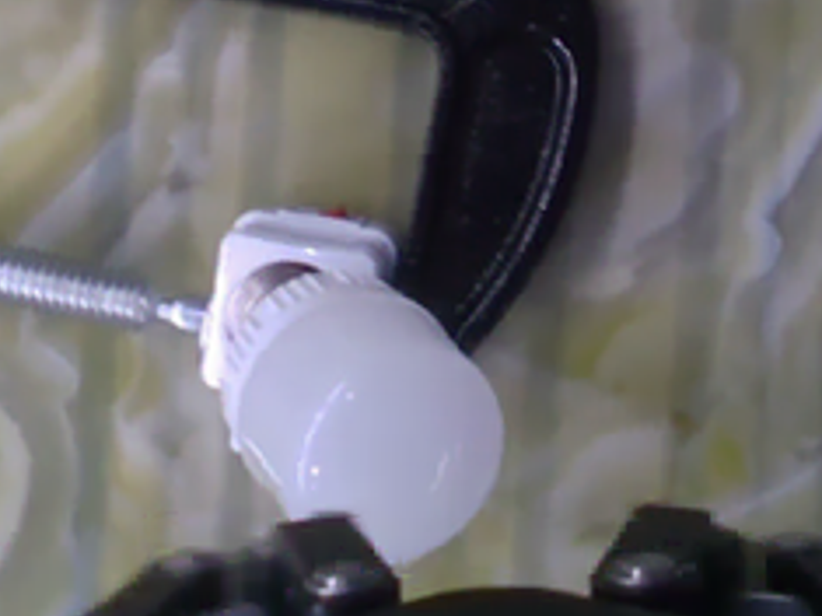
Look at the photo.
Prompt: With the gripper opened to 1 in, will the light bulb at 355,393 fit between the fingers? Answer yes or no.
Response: no

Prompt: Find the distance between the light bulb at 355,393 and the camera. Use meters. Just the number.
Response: 0.310

